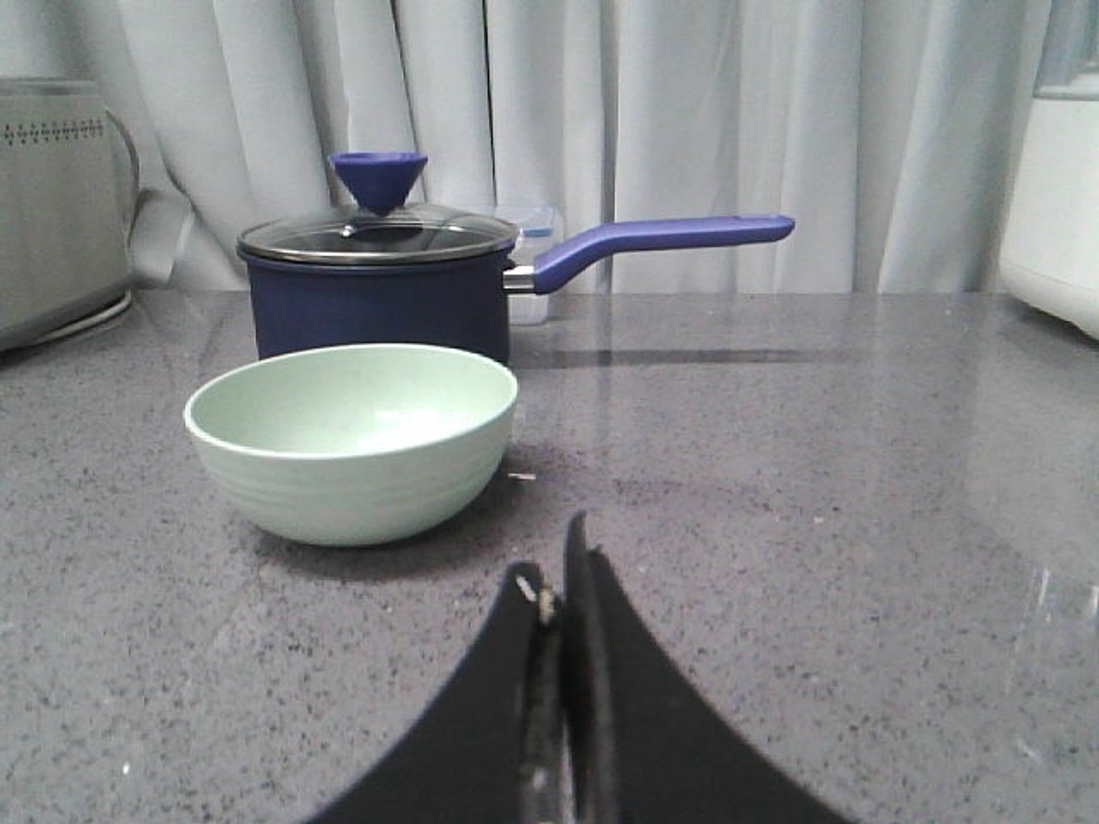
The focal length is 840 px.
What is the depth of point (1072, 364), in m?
0.531
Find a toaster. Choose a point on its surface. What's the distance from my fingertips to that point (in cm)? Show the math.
Where the fingertips would meet: pixel (560, 622), depth ~ 11.7 cm
Toaster: pixel (62, 224), depth ~ 63.1 cm
Forward = object depth - fingertip depth = 63.1 - 11.7 = 51.4 cm
Right of the fingertips ~ -36.8 cm
Down from the fingertips ~ -15.8 cm
Straight-line distance = sqrt(forward**2 + right**2 + down**2) = sqrt(51.4**2 + (-36.8)**2 + (-15.8)**2) = 65.2 cm
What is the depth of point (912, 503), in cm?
36.1
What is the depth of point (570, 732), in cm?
9.7
